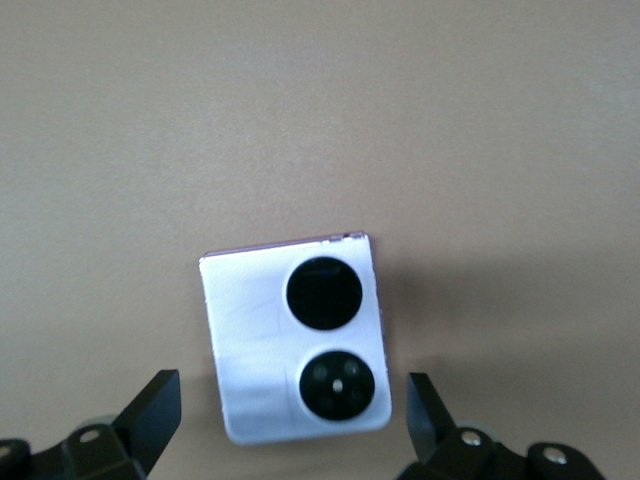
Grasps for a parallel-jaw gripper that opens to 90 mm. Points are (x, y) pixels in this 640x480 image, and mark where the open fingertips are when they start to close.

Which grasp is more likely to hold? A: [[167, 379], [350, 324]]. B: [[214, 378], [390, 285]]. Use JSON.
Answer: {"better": "B", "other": "finger_hits_object"}

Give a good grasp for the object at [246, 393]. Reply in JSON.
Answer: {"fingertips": [[203, 344], [401, 318]]}

